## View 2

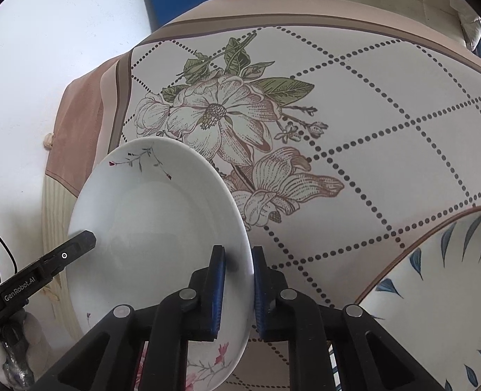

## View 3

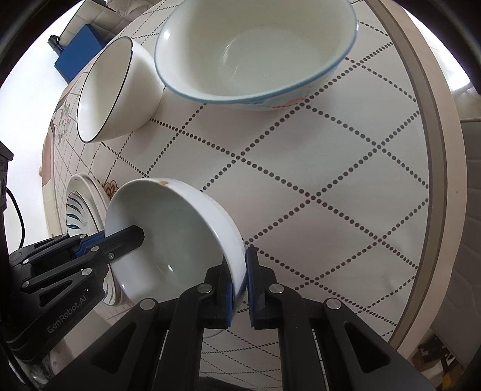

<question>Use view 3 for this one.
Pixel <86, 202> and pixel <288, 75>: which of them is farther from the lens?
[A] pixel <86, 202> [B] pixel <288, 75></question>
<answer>A</answer>
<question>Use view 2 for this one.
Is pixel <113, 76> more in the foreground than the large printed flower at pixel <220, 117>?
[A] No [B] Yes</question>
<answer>A</answer>
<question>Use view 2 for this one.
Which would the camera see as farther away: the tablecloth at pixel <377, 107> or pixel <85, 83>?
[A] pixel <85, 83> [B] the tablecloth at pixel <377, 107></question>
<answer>A</answer>
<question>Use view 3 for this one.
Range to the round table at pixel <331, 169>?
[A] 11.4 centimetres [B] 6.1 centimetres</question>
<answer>A</answer>
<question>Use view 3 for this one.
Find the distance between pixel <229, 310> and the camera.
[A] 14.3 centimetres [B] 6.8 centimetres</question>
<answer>B</answer>
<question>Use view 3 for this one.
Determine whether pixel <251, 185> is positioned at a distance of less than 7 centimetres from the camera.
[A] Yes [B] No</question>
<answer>B</answer>
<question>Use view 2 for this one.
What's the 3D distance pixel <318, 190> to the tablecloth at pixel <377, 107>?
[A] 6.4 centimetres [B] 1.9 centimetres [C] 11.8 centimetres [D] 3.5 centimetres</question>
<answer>A</answer>
